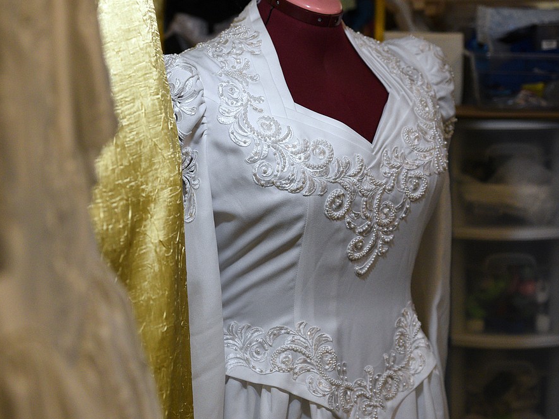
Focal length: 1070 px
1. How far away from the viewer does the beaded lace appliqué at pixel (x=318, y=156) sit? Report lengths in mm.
I'd estimate 1474 millimeters.
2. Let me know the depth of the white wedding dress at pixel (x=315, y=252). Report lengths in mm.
Looks like 1484 millimeters.
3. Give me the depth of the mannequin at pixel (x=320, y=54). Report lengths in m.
1.591 meters or so.
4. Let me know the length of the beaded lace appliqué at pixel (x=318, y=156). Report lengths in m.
0.378 meters end to end.
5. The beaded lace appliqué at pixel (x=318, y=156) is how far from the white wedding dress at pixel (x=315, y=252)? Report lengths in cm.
That's roughly 13.3 centimeters.
